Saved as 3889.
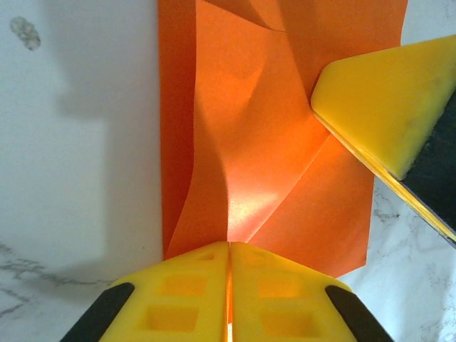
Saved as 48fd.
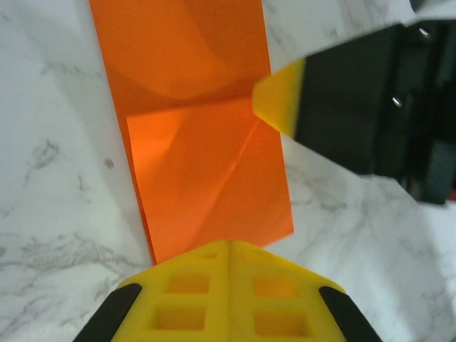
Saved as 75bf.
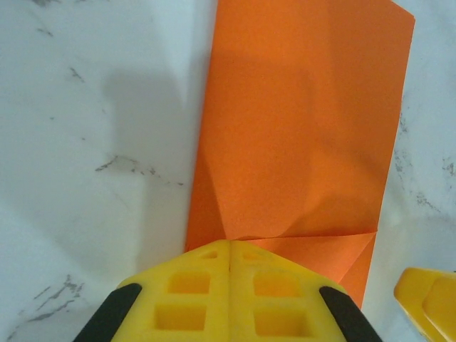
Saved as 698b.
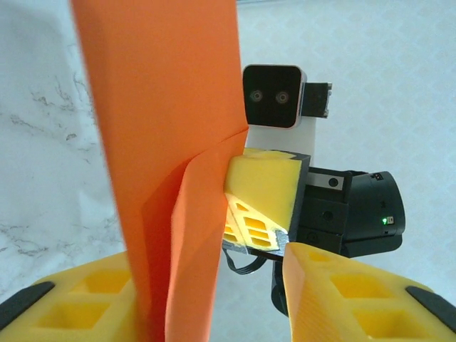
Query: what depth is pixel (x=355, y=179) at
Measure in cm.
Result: approximately 24 cm
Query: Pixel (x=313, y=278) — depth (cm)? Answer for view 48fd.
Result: approximately 7 cm
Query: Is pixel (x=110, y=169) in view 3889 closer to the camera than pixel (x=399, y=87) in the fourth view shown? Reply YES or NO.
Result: YES
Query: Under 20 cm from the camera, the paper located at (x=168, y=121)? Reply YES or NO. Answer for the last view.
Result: YES
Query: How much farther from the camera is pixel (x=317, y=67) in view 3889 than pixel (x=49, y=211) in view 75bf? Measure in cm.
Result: 2 cm
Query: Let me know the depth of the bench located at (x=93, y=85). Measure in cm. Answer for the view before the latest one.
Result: approximately 7 cm
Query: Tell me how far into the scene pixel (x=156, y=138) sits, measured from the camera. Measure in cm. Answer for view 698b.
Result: approximately 7 cm
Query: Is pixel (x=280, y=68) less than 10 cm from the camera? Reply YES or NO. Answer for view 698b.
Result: NO
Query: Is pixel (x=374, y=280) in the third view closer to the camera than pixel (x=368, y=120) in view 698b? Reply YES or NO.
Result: YES
